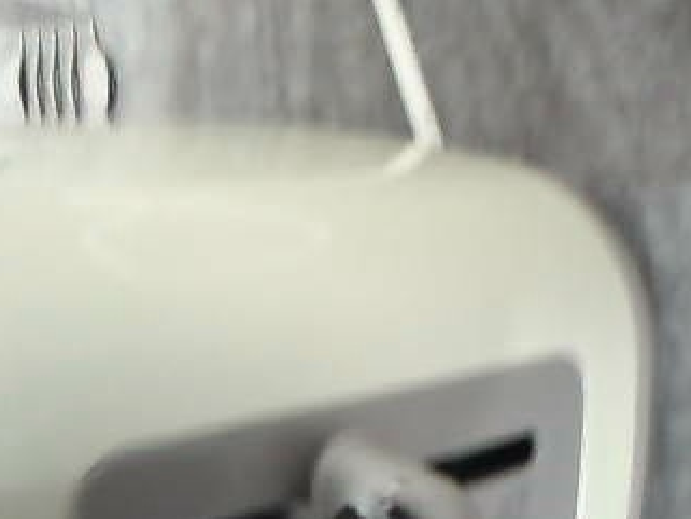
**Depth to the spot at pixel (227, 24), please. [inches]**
14.5 in

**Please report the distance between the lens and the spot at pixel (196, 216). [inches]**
6.2 in

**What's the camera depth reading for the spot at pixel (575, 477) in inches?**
7.8 in

